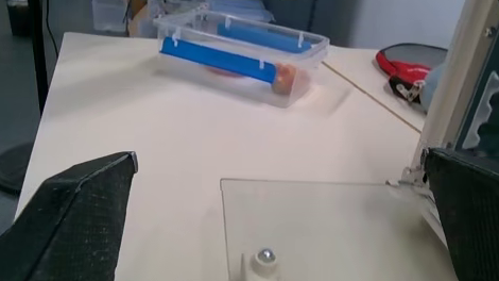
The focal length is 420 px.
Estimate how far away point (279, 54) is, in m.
0.456
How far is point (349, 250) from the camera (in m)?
0.275
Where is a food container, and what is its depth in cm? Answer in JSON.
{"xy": [254, 60], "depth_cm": 45.5}
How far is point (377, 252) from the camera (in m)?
0.276
